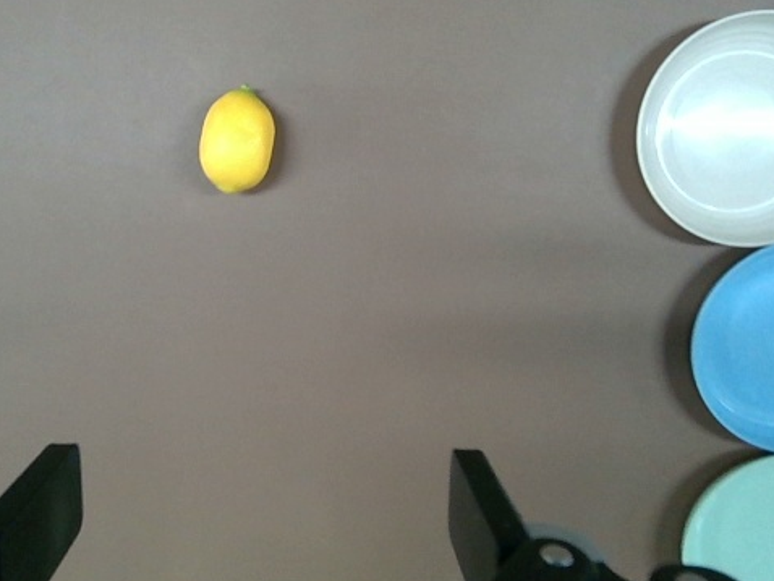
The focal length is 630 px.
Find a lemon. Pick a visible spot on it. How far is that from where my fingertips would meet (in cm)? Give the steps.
Where the fingertips would meet: pixel (266, 480), depth ~ 16.4 cm
Lemon: pixel (238, 131), depth ~ 51.4 cm
Forward = object depth - fingertip depth = 51.4 - 16.4 = 35.0 cm
Right of the fingertips ~ -4.5 cm
Down from the fingertips ~ -15.3 cm
Straight-line distance = sqrt(forward**2 + right**2 + down**2) = sqrt(35.0**2 + (-4.5)**2 + (-15.3)**2) = 38.5 cm
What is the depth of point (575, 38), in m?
0.548
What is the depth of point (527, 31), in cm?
54.9
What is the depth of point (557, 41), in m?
0.549
